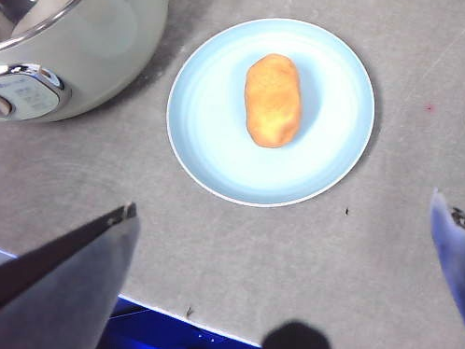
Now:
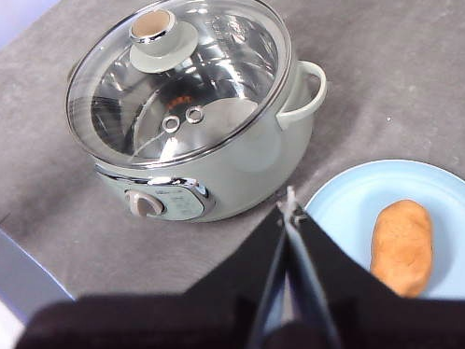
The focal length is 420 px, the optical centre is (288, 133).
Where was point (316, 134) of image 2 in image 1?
[175, 10]
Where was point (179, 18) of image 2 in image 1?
out of view
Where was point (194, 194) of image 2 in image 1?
[42, 83]
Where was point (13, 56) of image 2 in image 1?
out of view
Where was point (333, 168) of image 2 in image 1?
[199, 41]
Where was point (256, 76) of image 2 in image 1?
out of view
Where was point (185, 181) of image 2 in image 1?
[26, 68]
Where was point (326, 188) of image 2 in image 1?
[193, 60]
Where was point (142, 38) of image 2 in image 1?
out of view
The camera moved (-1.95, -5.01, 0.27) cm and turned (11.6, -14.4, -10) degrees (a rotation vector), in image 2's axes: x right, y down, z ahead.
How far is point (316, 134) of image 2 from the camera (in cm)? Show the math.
In image 1: (175, 10)
Lens distortion: small
Corrected for the turn = (175, 10) rotated by (-11.6, 14.4, 10) degrees = (299, 93)
Shift in y = 93 - 134 = -41 px
Pixels from centre = 93 - 133 = -40 px
Depth = (focal length · move down - pixels from centre · move ahead) / shift = (420 · (-5.01) - (-40) · 0.27) / (-41) = (-2104.2 - (-10.8)) / (-41) = -2093.4 / (-41) = 51.1 cm
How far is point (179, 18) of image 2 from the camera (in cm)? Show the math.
In image 1: out of view, so can't triangulate
Depth ≈ 49.9 cm
